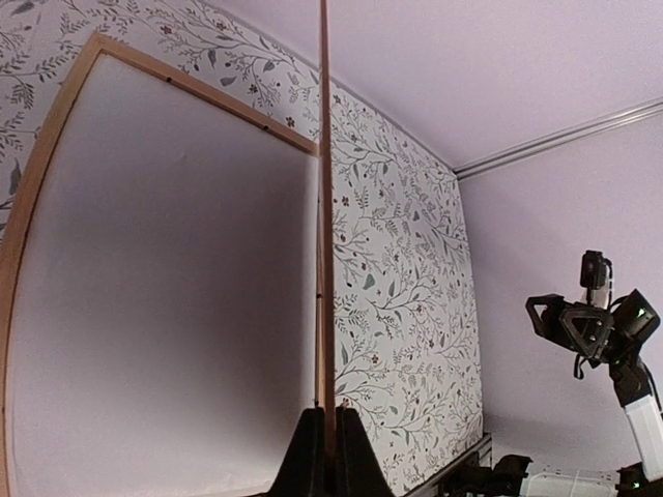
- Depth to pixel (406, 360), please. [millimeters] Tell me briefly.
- Estimated at 551 mm.
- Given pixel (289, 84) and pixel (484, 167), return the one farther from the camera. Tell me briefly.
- Pixel (484, 167) is the farther one.
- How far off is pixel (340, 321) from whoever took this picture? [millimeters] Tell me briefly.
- Pixel (340, 321) sits about 457 mm away.
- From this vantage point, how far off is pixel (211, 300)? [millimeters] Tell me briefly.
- 330 mm or so.
